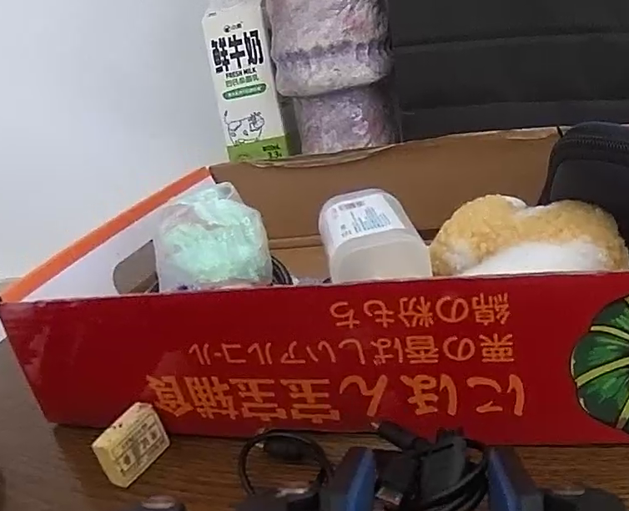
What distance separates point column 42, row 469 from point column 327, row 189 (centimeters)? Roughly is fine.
27 centimeters

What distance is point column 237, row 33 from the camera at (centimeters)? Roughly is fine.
67 centimeters

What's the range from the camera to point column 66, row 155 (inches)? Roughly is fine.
39 inches

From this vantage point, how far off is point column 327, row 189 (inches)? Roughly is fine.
17 inches

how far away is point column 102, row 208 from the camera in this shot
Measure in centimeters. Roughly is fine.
100 centimeters

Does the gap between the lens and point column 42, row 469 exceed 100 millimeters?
Yep

